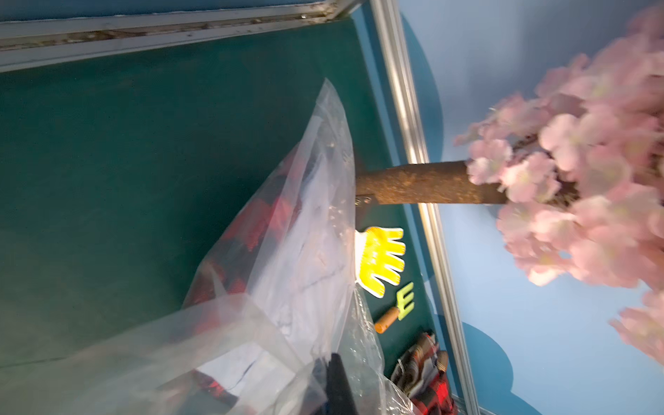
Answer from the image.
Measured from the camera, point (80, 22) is 22.0 centimeters away.
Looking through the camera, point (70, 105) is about 19.7 centimeters away.
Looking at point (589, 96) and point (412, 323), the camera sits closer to point (589, 96).
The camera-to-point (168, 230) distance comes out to 24.4 centimeters.
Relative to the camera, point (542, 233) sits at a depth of 19.9 centimeters.
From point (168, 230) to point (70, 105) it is 12.3 centimeters.
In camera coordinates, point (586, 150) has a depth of 18.1 centimeters.
